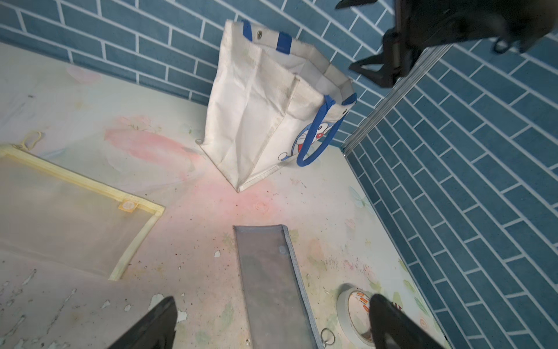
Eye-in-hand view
Q: Alignment to the canvas bag located at <250, 121>, two components please: lateral and vertical.
Options: left 4.2 cm and up 2.5 cm | right 4.2 cm and up 2.5 cm | left 4.2 cm and down 2.5 cm | right 4.2 cm and down 2.5 cm
A: left 4.2 cm and up 2.5 cm
Q: In the approach direction, what's the distance between the fingertips and the canvas bag located at <250, 121>?
Options: 31.4 cm | 65.6 cm
A: 31.4 cm
Q: How far must the end effector move forward until its tips are level with the grey pouch located at <271, 286>?
Options: 8.3 cm | 4.1 cm | 2.0 cm | 17.0 cm
A: 17.0 cm
